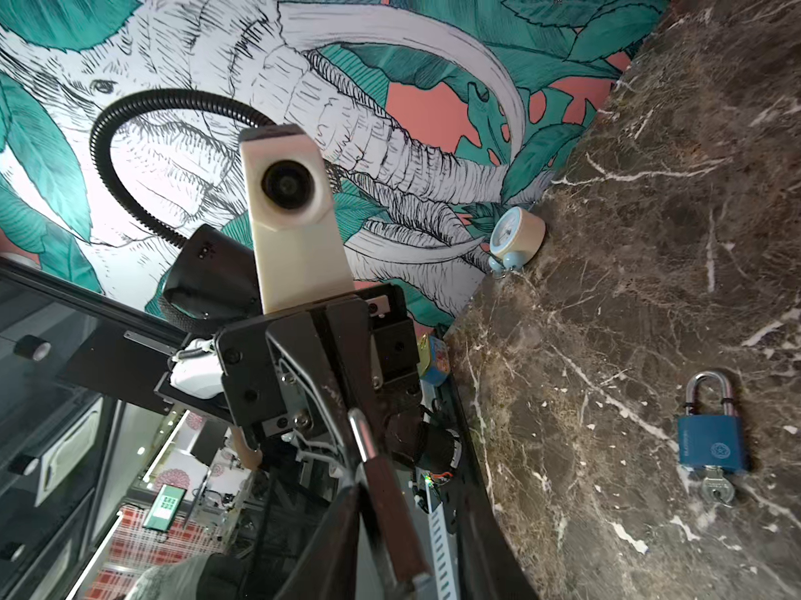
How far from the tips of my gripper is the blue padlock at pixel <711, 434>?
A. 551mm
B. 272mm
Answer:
B.
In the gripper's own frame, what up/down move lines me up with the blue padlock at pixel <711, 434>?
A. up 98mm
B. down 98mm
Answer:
B.
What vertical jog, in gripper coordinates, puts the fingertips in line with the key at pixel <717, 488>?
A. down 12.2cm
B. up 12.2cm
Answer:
A.
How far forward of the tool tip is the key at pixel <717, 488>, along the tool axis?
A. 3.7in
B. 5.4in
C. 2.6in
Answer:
A.
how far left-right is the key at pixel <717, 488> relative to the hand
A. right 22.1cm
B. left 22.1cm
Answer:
A.
